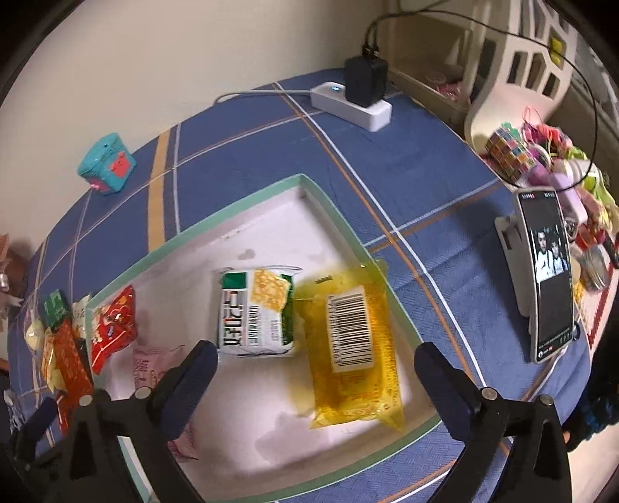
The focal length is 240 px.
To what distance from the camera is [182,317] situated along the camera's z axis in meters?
0.193

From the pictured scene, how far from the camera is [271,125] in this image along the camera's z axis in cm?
28.4

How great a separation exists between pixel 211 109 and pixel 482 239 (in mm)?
471

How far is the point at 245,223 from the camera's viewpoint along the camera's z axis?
0.220 meters

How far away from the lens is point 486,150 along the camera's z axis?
0.250 m

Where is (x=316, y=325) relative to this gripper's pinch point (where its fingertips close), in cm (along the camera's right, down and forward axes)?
(0.1, -0.3, 1.9)

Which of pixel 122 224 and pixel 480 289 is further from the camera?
pixel 122 224

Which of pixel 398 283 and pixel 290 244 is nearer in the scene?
pixel 398 283

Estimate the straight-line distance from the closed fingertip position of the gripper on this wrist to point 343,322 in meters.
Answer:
0.019

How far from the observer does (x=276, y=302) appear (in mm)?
162

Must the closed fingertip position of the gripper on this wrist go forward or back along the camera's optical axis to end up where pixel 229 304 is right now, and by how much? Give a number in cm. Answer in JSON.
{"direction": "forward", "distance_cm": 3.4}

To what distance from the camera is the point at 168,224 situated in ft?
0.771

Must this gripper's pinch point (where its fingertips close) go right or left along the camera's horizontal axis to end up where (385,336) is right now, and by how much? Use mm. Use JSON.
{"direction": "right", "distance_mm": 42}

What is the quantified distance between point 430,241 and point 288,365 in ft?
0.538

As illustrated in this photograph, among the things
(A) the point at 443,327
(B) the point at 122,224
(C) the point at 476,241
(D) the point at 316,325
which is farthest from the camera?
(B) the point at 122,224

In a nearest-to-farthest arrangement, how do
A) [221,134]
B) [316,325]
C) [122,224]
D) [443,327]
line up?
[316,325] → [443,327] → [122,224] → [221,134]

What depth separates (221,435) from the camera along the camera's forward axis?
0.500ft

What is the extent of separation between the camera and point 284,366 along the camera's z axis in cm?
17.2

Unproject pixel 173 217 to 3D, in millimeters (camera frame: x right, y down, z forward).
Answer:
(-164, -65, 238)

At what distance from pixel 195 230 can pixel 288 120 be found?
0.692 feet

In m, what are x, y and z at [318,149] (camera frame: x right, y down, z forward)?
(0.007, -0.147, 0.256)

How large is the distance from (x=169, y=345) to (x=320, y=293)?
0.493ft

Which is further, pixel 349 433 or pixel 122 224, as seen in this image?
pixel 122 224

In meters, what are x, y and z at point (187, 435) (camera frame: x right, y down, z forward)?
(-0.105, 0.136, 0.143)

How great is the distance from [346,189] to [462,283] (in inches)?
5.68

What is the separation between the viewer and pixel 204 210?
0.776 feet

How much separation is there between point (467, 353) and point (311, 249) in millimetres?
164
